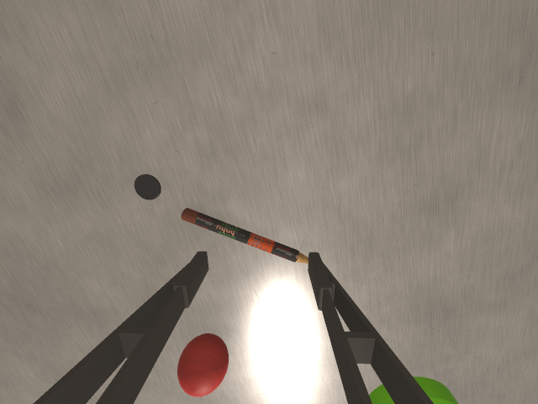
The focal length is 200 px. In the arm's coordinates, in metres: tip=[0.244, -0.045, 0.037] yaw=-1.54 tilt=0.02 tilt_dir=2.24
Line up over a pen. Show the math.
Pen: at (243, 236)
Going straight down, the gripper lands at: (262, 232)
Gap right in the picture ≈ -0.014 m
Gap up in the picture ≈ 0.000 m
Picture right, in the arm's axes = (cos(yaw), sin(yaw)) = (cos(-1.54), sin(-1.54)) = (0.031, -1.000)
Picture up, in the arm's axes = (-sin(yaw), cos(yaw)) = (1.000, 0.031)
Move = gap right * picture right + gap up * picture up = -0.014 * (0.031, -1.000) + 0.000 * (1.000, 0.031) = (0.000, 0.014) m
New position = tip + move = (0.244, -0.045) + (0.000, 0.014) = (0.244, -0.031) m
Length of the move = sqrt(0.000^2 + 0.014^2) = 0.014 m
Lined up already (within 0.02 m)? 0.014 < 0.02, so yes
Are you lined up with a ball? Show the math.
Ball: at (203, 364)
Going straight down, the gripper lands at: (262, 232)
Gap right in the picture ≈ -0.046 m
Gap up in the picture ≈ -0.100 m
Picture right, in the arm's axes = (cos(yaw), sin(yaw)) = (cos(-1.54), sin(-1.54)) = (0.031, -1.000)
Picture up, in the arm's axes = (-sin(yaw), cos(yaw)) = (1.000, 0.031)
Move = gap right * picture right + gap up * picture up = -0.046 * (0.031, -1.000) + (-0.100) * (1.000, 0.031) = (-0.101, 0.043) m
New position = tip + move = (0.244, -0.045) + (-0.101, 0.043) = (0.143, -0.002) m
Length of the move = sqrt((-0.101)^2 + 0.043^2) = 0.110 m
Lined up (within 0.02 m)? 0.110 >= 0.02, so no
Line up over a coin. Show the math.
Coin: at (147, 187)
Going straight down, the gripper lands at: (262, 232)
Gap right in the picture ≈ -0.087 m
Gap up in the picture ≈ 0.037 m
Picture right, in the arm's axes = (cos(yaw), sin(yaw)) = (cos(-1.54), sin(-1.54)) = (0.031, -1.000)
Picture up, in the arm's axes = (-sin(yaw), cos(yaw)) = (1.000, 0.031)
Move = gap right * picture right + gap up * picture up = -0.087 * (0.031, -1.000) + 0.037 * (1.000, 0.031) = (0.034, 0.088) m
New position = tip + move = (0.244, -0.045) + (0.034, 0.088) = (0.278, 0.043) m
Length of the move = sqrt(0.034^2 + 0.088^2) = 0.094 m
Lined up already (within 0.02 m)? 0.094 >= 0.02, so no
